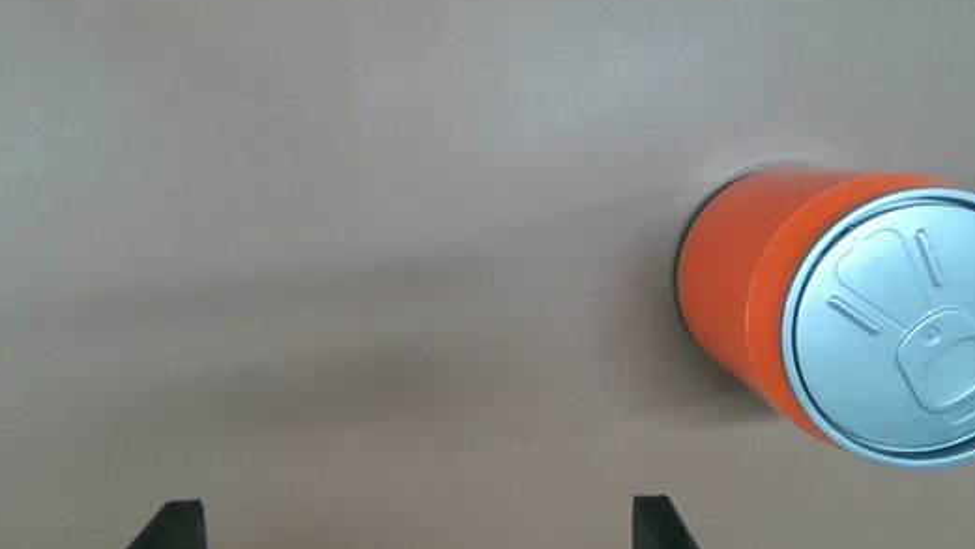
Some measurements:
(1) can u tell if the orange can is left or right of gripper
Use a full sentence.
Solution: The lateral correction needed for the orange can is to the right.
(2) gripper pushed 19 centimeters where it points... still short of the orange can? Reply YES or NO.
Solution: YES
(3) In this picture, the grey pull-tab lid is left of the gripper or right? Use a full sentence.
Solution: Relative to the end effector, the grey pull-tab lid falls on the right.
